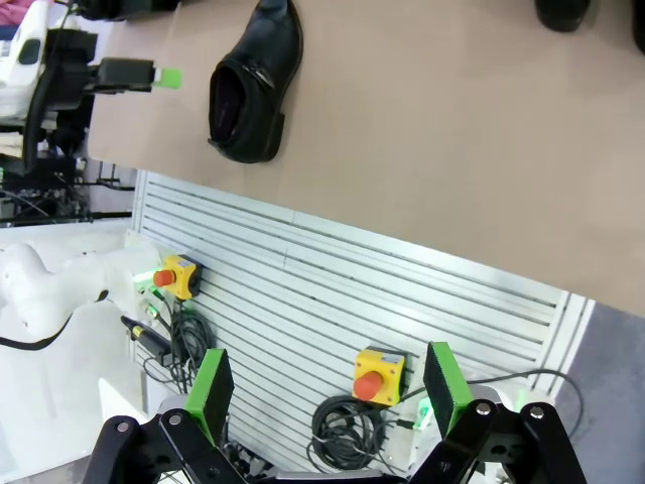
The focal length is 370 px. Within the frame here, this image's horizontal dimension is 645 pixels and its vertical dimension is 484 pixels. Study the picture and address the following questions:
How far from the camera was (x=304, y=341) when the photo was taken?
0.69 m

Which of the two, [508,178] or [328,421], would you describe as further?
[328,421]

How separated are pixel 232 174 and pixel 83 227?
5.489ft

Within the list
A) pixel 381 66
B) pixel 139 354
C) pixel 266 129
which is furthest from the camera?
pixel 139 354

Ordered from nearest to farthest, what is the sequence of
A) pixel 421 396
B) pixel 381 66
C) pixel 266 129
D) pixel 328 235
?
pixel 381 66
pixel 266 129
pixel 421 396
pixel 328 235

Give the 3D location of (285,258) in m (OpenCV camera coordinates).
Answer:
(-0.069, 0.019, 0.690)

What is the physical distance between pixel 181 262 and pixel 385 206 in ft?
1.71

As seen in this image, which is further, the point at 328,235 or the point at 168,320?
the point at 168,320

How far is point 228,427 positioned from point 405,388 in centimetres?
49.5

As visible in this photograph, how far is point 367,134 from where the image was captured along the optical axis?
44.5cm

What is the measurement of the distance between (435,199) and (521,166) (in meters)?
0.11

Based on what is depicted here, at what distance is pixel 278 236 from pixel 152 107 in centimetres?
36.8

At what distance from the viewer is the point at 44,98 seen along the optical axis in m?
0.27

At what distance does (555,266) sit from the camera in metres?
0.35

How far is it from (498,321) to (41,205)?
3.37m

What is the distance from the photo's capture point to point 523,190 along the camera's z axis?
362 mm

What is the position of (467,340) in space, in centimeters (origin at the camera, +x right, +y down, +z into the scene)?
(22.8, 14.5, 53.8)

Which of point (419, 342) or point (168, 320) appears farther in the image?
point (168, 320)

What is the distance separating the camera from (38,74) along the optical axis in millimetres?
250

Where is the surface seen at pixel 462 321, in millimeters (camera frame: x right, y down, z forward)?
(218, 114, 541)

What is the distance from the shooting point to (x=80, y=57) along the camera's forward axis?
0.29 meters

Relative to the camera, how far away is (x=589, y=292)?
335 mm

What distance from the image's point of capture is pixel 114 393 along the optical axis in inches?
36.39
